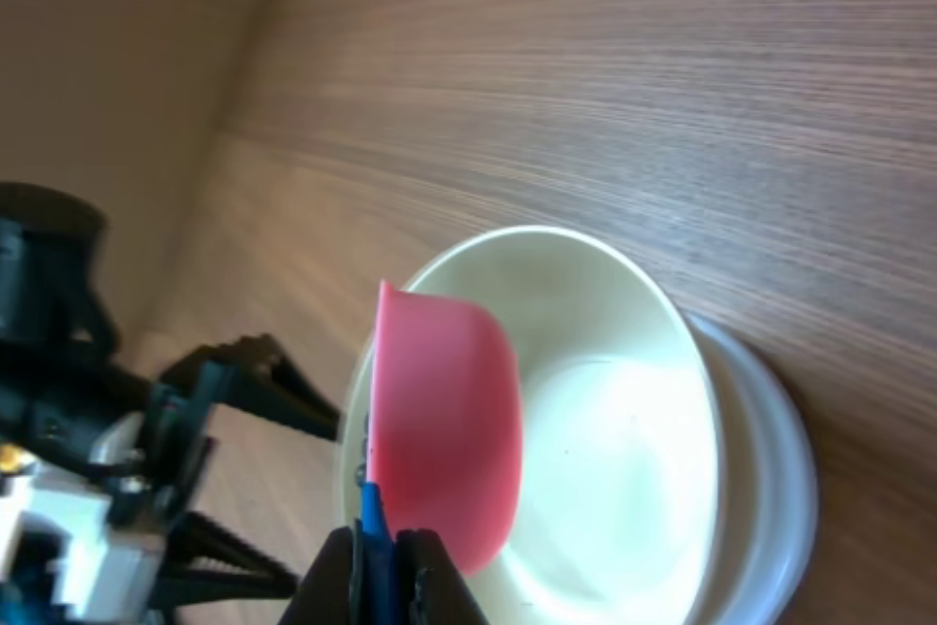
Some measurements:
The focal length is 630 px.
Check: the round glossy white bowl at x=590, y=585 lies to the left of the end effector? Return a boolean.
False

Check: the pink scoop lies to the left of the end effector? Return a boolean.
False

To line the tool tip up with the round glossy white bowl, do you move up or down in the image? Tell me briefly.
Down, in its own frame.

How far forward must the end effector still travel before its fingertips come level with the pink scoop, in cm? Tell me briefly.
About 3.9 cm along the axis.

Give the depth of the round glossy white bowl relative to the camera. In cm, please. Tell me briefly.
Maybe 24.2 cm.

